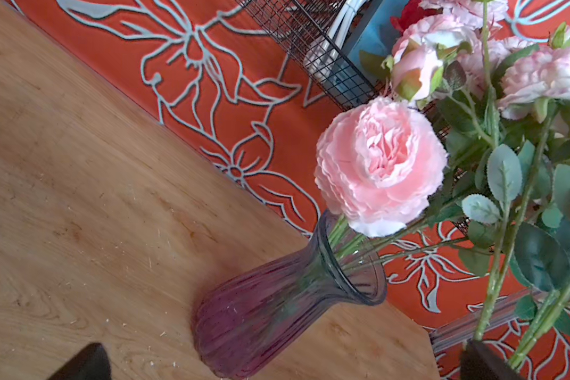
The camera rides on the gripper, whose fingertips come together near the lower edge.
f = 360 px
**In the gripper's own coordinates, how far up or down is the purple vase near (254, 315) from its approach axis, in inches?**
You'd move 9.0 inches down.

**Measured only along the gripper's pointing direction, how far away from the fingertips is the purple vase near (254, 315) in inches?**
Around 8.3 inches forward.

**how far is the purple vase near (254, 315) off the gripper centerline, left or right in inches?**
For the purple vase near (254, 315): 1.1 inches left.

